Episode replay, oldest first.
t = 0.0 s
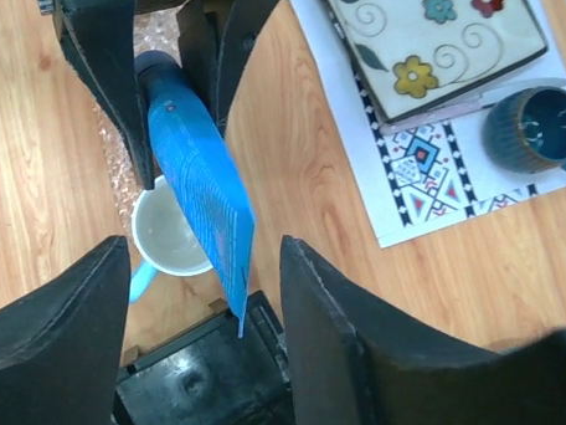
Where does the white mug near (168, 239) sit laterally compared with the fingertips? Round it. Left by 3 cm.
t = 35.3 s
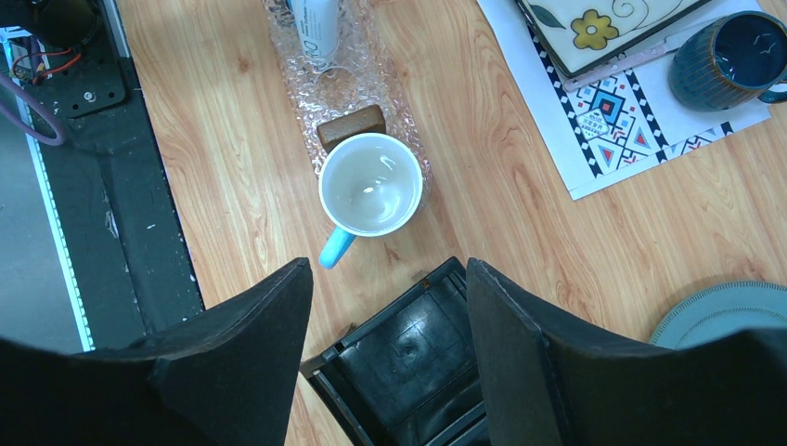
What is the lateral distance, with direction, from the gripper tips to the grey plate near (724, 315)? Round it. Right by 34 cm.
